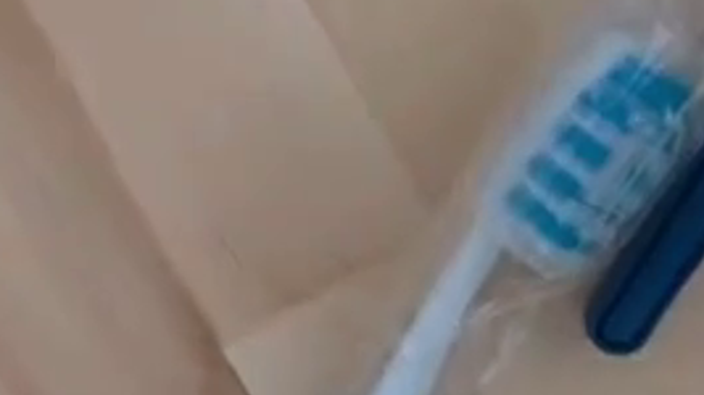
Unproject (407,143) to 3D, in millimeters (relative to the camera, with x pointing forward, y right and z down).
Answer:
(145, 9, -9)

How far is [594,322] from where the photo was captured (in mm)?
140

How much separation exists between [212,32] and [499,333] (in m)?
0.07

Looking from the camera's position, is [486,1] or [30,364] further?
[30,364]

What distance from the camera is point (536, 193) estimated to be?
125mm

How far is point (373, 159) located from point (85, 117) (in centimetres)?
5.2

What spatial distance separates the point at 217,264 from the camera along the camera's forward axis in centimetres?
15.4

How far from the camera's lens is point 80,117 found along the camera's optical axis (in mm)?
153

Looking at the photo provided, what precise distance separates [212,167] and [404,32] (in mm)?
40

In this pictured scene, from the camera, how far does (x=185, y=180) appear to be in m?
0.15

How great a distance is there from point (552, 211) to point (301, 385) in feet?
0.19

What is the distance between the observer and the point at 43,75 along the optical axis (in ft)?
0.50

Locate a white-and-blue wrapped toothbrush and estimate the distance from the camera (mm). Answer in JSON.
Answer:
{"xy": [481, 327], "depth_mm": 148}

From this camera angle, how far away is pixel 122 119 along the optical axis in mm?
152

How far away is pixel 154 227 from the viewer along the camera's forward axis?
0.15 m

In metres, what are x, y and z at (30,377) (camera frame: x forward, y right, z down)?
(0.164, -0.065, 0.036)
